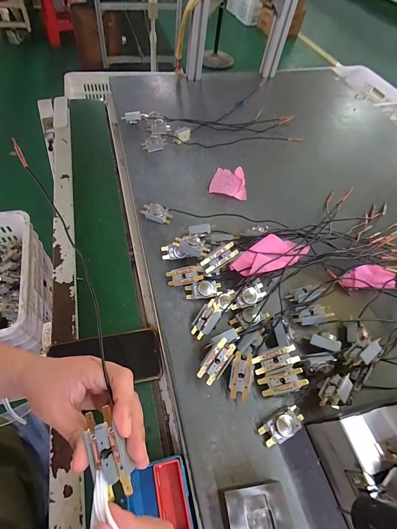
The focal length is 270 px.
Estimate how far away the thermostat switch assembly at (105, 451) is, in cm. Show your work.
Edges: (101, 409), (132, 493)
Actual size ~ 6.7 cm
Apparent size = sqrt((132 - 101)**2 + (493 - 409)**2) = 90 px
Depth = focal length * actual size / apparent size = 270 * 6.7 / 90 = 20.1 cm
